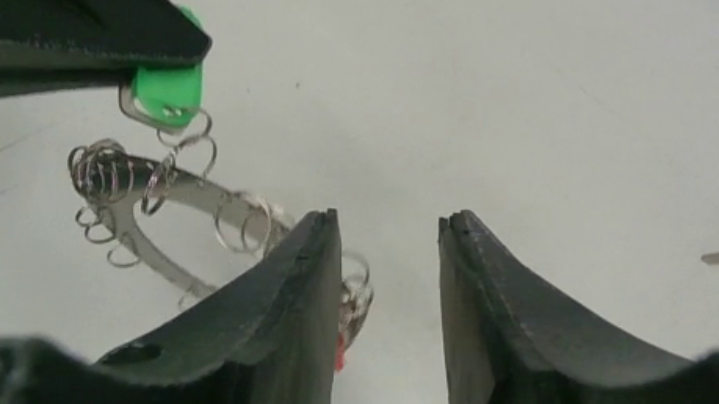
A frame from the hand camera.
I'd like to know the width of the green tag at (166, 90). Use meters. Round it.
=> About 0.02 meters across.
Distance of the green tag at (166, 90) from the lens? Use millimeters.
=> I'd say 224 millimeters.
